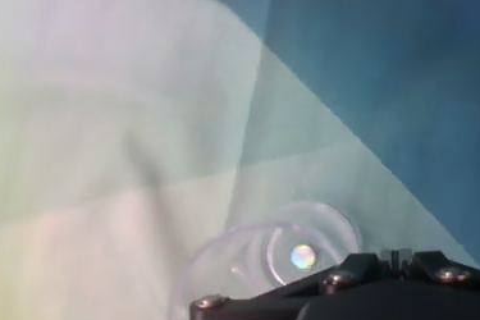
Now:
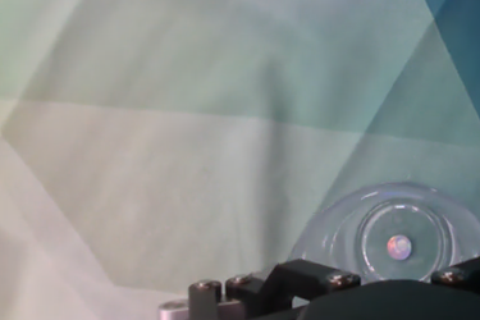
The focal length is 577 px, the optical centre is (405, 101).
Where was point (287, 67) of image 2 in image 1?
[144, 133]
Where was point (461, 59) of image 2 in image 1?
[302, 70]
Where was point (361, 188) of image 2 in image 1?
[253, 218]
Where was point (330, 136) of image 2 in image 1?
[208, 181]
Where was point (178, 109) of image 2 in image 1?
[58, 208]
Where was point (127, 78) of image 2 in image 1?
[0, 197]
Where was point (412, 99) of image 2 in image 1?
[271, 121]
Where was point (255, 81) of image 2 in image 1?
[119, 157]
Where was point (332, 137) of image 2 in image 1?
[210, 182]
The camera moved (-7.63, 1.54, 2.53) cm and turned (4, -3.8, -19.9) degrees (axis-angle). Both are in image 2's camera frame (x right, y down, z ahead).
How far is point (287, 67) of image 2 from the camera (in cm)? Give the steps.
Same point in image 1: (144, 133)
Lens distortion: small
Corrected for the turn = (144, 133) rotated by (-4, 3.8, 19.9) degrees = (186, 89)
Parallax in x = 186 − 287 = -101 px
Pixels from centre = 186 − 405 = -219 px
Depth = (focal length × move right − pixels from centre × move ahead) ÷ parallax = (577 × (-7.63) − (-219) × 2.53) ÷ (-101) = (-4402.51 − (-554.07)) ÷ (-101) = -3848.44 ÷ (-101) = 38.1 cm
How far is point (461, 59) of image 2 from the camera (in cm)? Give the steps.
Same point in image 1: (302, 70)
Lens distortion: small
Corrected for the turn = (302, 70) rotated by (-4, 3.8, 19.9) degrees = (350, 83)
Parallax in x = 350 − 461 = -111 px
Pixels from centre = 350 − 405 = -55 px
Depth = (focal length × move right − pixels from centre × move ahead) ÷ parallax = (577 × (-7.63) − (-55) × 2.53) ÷ (-111) = (-4402.51 − (-139.15)) ÷ (-111) = -4263.36 ÷ (-111) = 38.4 cm
